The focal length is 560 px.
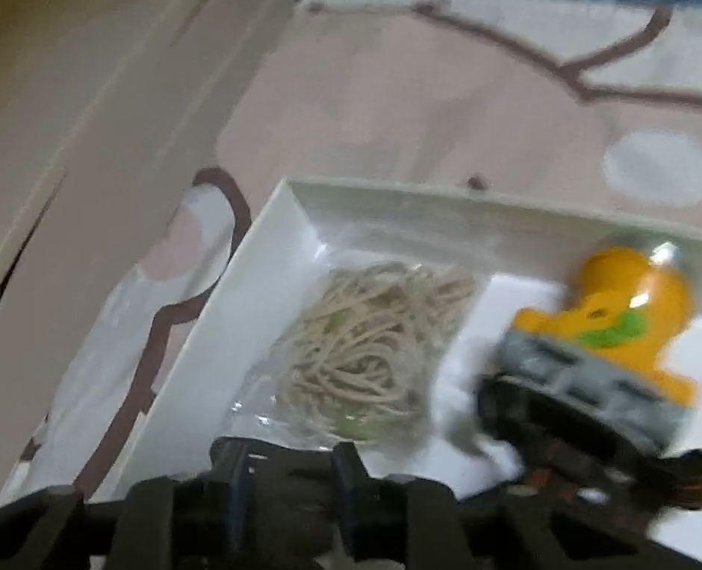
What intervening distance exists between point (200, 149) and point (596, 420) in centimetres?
33.2

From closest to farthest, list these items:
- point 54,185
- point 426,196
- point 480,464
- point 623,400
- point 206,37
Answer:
1. point 623,400
2. point 480,464
3. point 426,196
4. point 54,185
5. point 206,37

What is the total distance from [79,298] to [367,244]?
0.21m

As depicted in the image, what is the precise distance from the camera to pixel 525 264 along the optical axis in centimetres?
24.1

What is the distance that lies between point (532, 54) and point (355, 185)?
0.16 m

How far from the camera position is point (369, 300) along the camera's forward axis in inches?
9.21

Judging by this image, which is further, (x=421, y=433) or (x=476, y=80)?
(x=476, y=80)

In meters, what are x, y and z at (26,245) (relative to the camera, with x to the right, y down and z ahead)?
(-0.263, -0.036, 0.399)

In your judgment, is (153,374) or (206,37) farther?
(206,37)

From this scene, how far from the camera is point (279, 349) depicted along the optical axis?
247 millimetres

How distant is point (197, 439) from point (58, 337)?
0.17m

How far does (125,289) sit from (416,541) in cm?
25.8

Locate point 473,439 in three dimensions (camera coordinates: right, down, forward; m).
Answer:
(0.050, 0.062, 0.216)

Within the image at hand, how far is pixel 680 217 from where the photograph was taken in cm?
24.4

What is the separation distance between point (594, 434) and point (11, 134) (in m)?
0.58

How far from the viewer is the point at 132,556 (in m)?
0.06

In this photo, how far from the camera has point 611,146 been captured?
10.74 inches

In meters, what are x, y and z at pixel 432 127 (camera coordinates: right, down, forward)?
(0.048, -0.091, 0.310)

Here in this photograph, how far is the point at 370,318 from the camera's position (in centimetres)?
22.6

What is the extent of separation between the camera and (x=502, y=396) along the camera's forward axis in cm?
17.8

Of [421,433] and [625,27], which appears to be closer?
[421,433]

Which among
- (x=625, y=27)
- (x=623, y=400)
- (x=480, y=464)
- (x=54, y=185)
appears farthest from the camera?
(x=54, y=185)

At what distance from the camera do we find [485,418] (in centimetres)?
18.4
